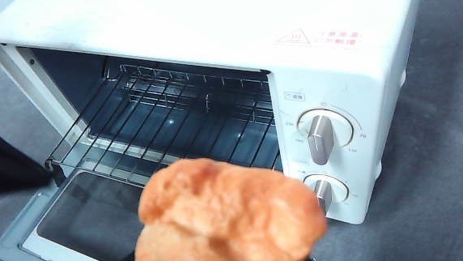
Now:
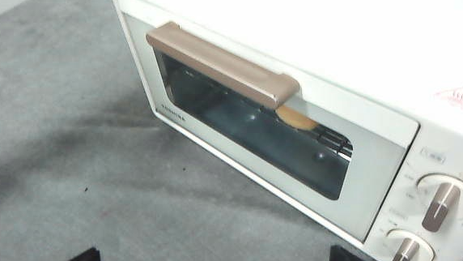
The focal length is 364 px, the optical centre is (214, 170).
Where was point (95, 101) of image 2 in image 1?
hidden
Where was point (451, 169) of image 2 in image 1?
[313, 103]
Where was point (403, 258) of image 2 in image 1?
[319, 199]
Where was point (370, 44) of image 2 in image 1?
[216, 19]
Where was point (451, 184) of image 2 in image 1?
[319, 116]
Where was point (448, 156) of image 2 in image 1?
[305, 92]
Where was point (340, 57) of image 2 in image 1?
[193, 38]
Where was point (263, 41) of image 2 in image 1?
[125, 46]
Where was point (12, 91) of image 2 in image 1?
out of view
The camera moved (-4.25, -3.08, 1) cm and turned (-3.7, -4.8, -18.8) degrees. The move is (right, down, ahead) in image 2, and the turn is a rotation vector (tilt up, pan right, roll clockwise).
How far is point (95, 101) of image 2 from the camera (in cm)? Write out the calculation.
Same point in image 1: hidden, so can't triangulate
Estimated depth ≈ 55.8 cm
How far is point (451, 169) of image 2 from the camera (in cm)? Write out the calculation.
Same point in image 1: (313, 103)
Lens distortion: small
Without the rotation = (313, 103) rotated by (3.7, 4.8, 18.8) degrees = (369, 119)
Parallax in x = 369 - 451 = -82 px
Pixels from centre = 369 - 214 = 155 px
Depth = (focal length × move right - pixels from centre × move ahead) / parallax = (364 × (-4.25) - 155 × 1) / (-82) = (-1547 - 155) / (-82) = -1702 / (-82) = 20.8 cm
